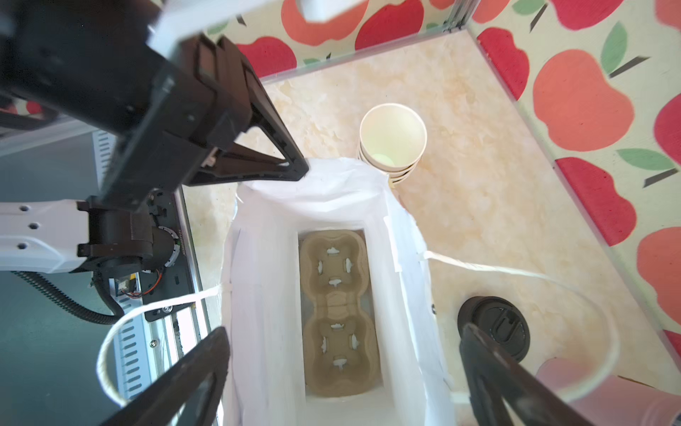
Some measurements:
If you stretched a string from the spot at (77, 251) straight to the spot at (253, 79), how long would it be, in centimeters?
Approximately 27.3cm.
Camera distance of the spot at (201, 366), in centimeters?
Approximately 8.1cm.
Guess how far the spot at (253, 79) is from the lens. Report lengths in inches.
Approximately 5.5in.
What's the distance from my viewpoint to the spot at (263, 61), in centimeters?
Approximately 52.9cm.
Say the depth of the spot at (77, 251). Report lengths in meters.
Approximately 0.248m.
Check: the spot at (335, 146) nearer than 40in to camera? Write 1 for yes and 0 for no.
1
